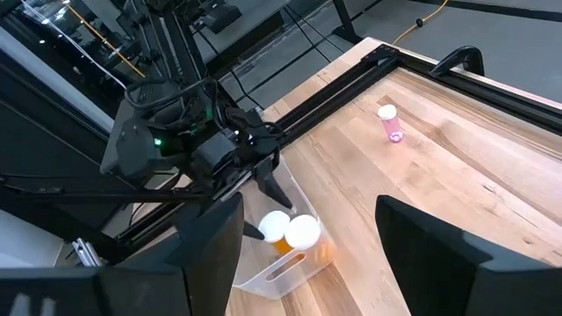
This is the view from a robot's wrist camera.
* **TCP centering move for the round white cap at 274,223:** left 2.7 centimetres and down 15.5 centimetres
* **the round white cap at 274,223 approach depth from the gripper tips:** 22.2 centimetres
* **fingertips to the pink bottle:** 36.3 centimetres
